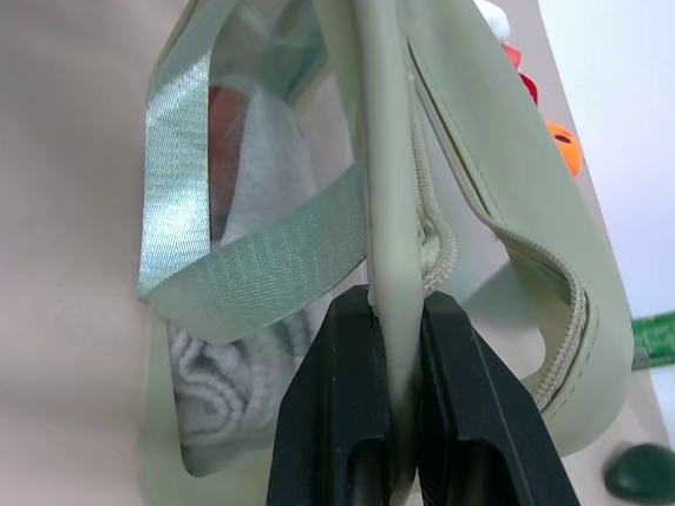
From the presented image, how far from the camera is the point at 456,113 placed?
0.399 ft

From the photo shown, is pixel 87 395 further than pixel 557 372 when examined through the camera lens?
Yes

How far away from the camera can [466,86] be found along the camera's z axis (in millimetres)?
125

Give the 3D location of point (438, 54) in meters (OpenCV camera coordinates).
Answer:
(0.027, -0.053, 0.125)

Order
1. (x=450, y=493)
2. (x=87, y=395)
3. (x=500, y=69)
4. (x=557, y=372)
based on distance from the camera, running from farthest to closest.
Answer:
(x=87, y=395), (x=500, y=69), (x=557, y=372), (x=450, y=493)

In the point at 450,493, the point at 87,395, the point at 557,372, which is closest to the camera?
the point at 450,493

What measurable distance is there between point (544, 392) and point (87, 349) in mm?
171

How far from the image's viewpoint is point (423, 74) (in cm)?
12.2

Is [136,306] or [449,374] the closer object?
[449,374]

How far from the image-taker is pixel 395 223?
3.00 inches

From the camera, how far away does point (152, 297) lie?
18.1cm

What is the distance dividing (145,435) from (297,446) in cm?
15.2

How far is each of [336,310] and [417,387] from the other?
0.056 feet

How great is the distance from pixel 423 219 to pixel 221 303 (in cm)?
8.3

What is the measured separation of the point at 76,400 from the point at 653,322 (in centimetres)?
53.5

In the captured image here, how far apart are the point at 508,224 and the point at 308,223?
48 millimetres

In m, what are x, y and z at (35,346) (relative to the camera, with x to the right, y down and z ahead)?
(-0.115, 0.036, 0.178)

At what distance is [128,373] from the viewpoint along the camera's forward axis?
0.192m

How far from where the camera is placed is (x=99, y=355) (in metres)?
0.189

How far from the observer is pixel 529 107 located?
12.1 cm

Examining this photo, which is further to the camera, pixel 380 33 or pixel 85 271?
pixel 85 271

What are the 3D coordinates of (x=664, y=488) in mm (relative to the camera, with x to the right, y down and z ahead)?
(289, 209, 407)

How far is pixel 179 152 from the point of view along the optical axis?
0.184 meters
